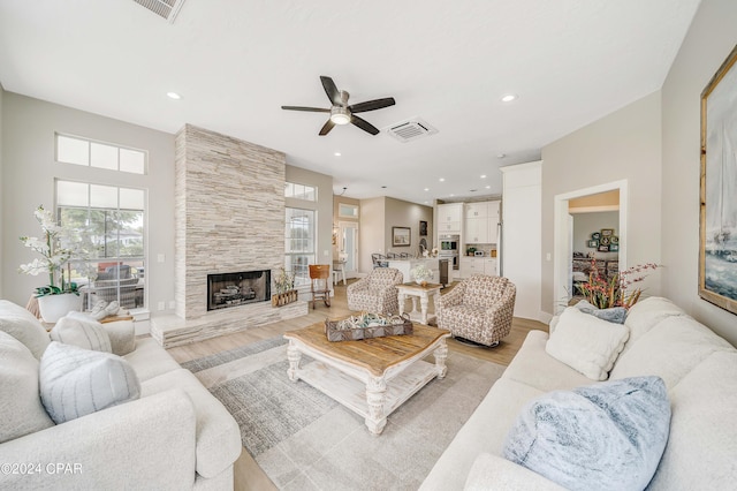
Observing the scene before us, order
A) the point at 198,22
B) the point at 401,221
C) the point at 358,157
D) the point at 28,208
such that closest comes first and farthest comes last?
the point at 198,22, the point at 28,208, the point at 358,157, the point at 401,221

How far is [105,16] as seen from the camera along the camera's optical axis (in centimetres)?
186

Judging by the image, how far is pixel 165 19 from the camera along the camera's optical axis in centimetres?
188

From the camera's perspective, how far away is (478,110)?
3045mm

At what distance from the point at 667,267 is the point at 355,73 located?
3.33 metres

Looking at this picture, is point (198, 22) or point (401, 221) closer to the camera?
point (198, 22)

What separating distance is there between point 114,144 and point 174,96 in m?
1.41

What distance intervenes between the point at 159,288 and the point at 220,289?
798mm

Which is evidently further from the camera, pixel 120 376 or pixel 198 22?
pixel 198 22

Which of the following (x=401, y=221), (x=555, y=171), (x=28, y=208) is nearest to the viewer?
(x=28, y=208)

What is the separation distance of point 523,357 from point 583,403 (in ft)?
4.36

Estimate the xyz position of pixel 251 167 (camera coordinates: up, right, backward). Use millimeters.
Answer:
(1296, -1949, -4309)

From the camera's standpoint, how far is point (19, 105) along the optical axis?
286 centimetres

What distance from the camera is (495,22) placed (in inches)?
72.6

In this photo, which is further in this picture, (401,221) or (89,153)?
(401,221)

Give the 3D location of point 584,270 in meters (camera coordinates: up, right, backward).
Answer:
(-0.64, 5.60, -6.70)

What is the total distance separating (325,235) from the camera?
19.9 ft

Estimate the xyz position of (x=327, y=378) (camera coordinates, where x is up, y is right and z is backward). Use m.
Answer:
(-1.17, -0.36, -2.27)

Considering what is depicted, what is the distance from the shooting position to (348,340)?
2.24 m

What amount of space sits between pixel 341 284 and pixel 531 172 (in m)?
5.79

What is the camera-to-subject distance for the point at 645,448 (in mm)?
733

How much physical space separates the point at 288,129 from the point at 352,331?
2953 mm

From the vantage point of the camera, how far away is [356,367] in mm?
1882
